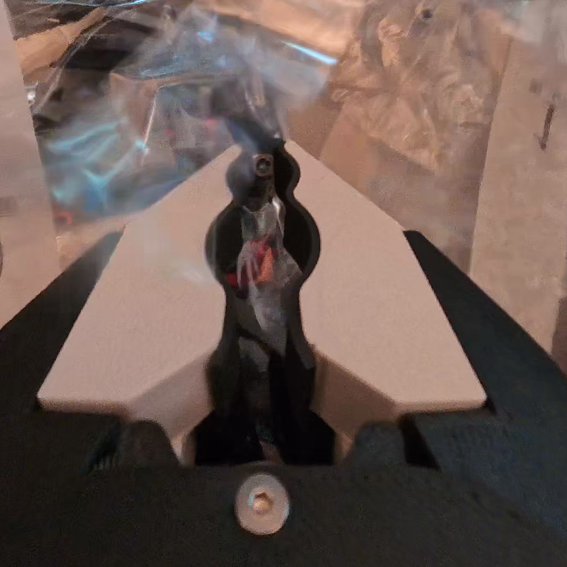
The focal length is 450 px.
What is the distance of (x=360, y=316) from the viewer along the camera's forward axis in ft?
0.26

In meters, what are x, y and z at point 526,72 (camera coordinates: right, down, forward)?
(0.098, -0.086, 0.172)

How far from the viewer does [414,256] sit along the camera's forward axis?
3.56 inches

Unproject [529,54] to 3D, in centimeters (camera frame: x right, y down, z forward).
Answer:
(9.9, -9.3, 17.0)

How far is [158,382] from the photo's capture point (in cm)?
6.9

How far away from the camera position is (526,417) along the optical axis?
0.223 ft

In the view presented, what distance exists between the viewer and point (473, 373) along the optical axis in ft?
0.24

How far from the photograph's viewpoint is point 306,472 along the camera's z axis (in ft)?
0.19

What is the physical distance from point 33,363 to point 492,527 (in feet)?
0.21

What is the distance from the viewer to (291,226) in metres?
0.10

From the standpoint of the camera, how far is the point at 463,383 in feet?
0.23

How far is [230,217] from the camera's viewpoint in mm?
100

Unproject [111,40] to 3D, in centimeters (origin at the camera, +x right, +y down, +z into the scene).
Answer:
(-5.1, -7.2, 11.9)
